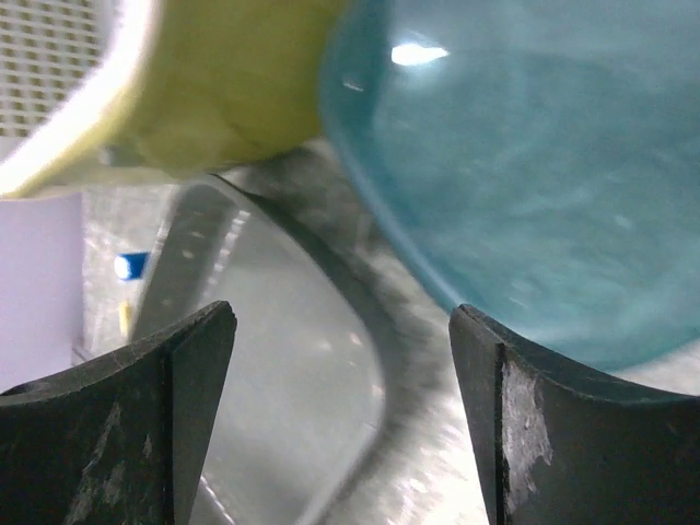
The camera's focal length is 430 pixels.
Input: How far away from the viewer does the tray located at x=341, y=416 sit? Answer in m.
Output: approximately 0.348 m
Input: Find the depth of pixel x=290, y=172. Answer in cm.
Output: approximately 35.9 cm
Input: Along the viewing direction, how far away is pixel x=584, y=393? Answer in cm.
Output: approximately 7.1 cm
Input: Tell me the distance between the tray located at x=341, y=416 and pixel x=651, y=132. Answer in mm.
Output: approximately 283 mm
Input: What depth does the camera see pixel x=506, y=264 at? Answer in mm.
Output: approximately 257 mm
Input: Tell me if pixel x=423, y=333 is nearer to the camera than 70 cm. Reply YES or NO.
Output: YES
